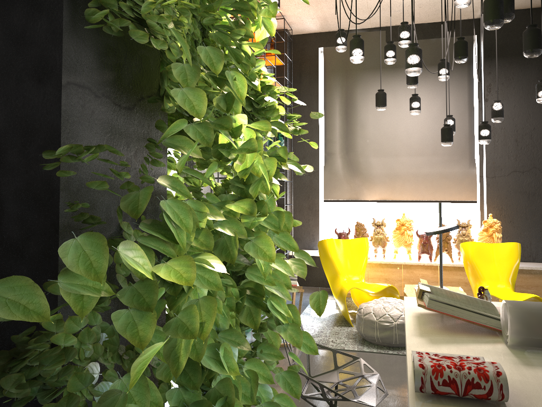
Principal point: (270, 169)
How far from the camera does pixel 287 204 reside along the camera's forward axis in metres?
6.99

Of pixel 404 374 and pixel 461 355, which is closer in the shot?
pixel 461 355

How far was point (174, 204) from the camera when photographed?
86 cm

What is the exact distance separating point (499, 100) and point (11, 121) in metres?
4.99

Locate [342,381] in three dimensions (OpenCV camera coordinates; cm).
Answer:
(40, 118, 260)

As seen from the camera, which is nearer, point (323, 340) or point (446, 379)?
point (446, 379)

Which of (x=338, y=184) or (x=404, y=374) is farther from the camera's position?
(x=338, y=184)

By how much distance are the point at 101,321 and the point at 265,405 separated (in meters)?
0.41

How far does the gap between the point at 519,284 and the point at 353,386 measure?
432 cm

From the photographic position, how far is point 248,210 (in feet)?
3.32

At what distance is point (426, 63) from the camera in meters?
6.87

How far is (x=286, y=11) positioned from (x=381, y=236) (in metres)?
3.33

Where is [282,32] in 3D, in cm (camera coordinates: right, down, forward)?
(17, -210, 716)

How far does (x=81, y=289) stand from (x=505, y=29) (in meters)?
7.04

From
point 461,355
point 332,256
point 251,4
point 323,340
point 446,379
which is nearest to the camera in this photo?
point 251,4

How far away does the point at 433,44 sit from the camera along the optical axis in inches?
270

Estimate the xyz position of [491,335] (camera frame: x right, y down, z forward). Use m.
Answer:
(1.03, 0.77, 2.19)

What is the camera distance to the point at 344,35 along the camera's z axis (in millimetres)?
4945

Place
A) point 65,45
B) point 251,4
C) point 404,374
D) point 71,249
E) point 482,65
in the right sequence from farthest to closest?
point 482,65 > point 404,374 > point 251,4 > point 65,45 > point 71,249

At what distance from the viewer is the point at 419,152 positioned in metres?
6.85

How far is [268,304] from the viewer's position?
111 cm

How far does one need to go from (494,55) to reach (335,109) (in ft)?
7.53

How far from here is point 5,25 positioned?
3.48ft
